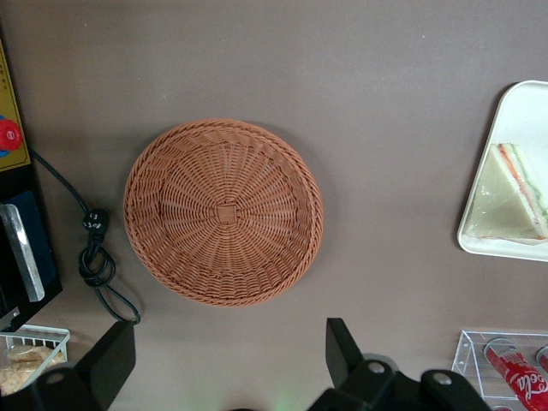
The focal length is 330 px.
Query: What's the camera depth reading for the sandwich at (x=514, y=193)? I need it in centimeters. Number only.
Result: 46.6
Query: What's the camera depth reading for the basket at (x=223, y=212)? I need it in centimeters. Number only.
Result: 52.5
Query: What's the camera depth reading for the tray at (x=523, y=104)? I need it in centimeters. Number only.
Result: 46.8
Query: What's the camera depth reading for the spot at (x=86, y=205)? I need it in centimeters. Number only.
Result: 53.8
Query: What's the camera depth reading for the spot at (x=139, y=80)? I need it in centimeters. Number only.
Result: 47.7
Query: What's the camera depth reading for the spot at (x=514, y=364)? I need it in centimeters. Number only.
Result: 56.7
Query: distance camera the spot at (x=101, y=196)
I need it in centimeters. Number only.
Result: 53.7
